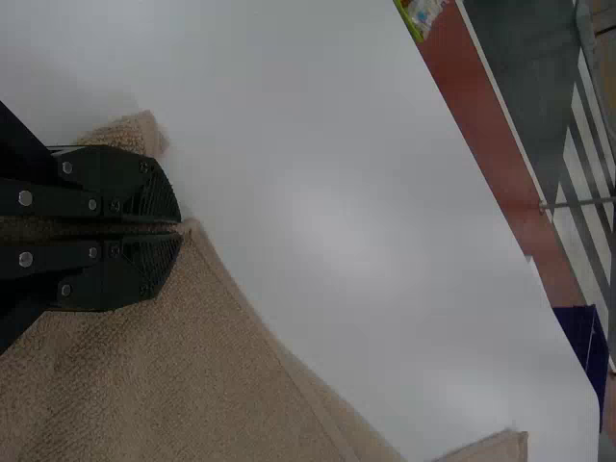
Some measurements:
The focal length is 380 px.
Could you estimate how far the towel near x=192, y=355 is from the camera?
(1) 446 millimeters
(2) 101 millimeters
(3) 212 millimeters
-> 3
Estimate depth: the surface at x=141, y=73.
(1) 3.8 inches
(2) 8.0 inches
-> 2
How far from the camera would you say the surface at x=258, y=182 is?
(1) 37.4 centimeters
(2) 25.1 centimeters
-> 2
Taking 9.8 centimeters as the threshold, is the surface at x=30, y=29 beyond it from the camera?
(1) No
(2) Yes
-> 2
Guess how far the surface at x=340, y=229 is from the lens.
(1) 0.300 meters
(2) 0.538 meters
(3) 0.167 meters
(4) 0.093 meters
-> 1
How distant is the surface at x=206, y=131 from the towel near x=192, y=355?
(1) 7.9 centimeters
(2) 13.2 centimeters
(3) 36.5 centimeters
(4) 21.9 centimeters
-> 2
